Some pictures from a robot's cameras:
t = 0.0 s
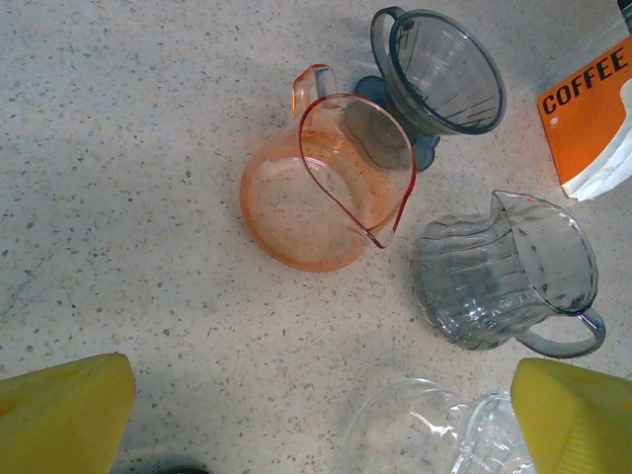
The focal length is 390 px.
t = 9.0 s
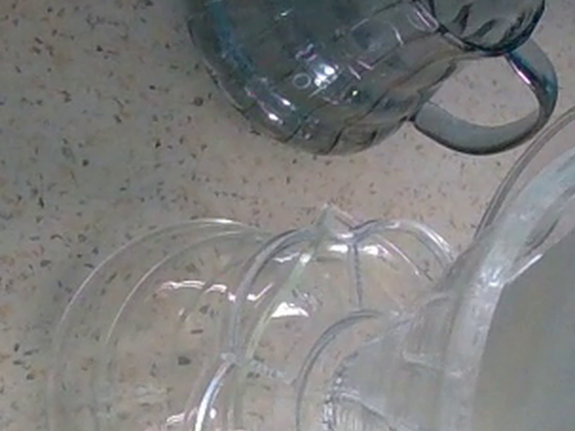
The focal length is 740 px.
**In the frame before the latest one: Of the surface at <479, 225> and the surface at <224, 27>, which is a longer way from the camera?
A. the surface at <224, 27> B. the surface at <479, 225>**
A

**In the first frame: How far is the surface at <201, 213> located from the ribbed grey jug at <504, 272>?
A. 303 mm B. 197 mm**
B

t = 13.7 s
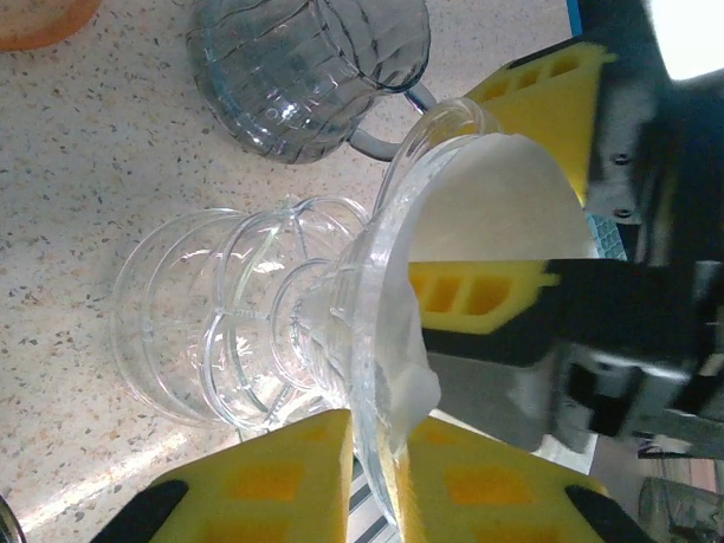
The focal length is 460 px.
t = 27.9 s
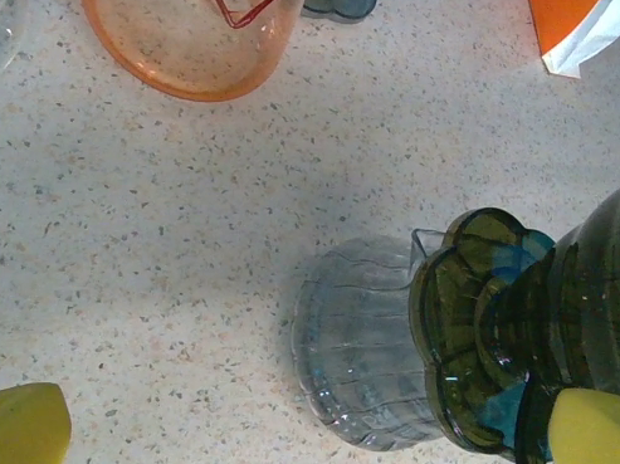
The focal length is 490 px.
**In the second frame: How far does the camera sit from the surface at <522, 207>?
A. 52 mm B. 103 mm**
B

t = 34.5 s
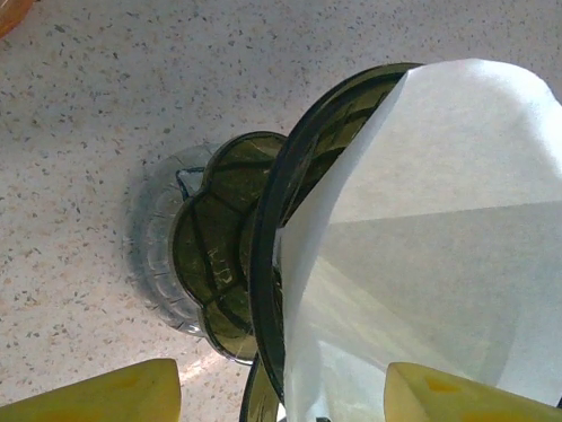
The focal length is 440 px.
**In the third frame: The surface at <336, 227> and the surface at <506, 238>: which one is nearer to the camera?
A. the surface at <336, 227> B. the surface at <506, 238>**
B

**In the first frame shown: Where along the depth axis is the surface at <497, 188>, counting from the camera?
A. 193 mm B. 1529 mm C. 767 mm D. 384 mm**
D

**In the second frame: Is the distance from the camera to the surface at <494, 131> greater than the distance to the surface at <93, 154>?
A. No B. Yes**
B

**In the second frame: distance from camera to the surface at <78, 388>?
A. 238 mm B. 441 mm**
A

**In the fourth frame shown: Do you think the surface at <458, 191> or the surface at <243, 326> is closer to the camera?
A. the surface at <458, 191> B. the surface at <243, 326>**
B

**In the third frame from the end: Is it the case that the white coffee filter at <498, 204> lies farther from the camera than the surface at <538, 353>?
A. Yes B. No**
A

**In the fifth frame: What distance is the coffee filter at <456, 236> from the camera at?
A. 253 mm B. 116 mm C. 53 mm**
B

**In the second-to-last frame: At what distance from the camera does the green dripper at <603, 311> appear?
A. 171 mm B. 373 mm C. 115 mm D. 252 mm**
C

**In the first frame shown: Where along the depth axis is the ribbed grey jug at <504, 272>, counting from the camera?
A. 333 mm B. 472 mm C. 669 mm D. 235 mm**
D

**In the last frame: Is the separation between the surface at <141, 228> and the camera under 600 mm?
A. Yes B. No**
A

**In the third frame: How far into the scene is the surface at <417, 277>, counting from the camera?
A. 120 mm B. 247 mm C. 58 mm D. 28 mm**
A

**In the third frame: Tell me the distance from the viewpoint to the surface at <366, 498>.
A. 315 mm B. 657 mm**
A

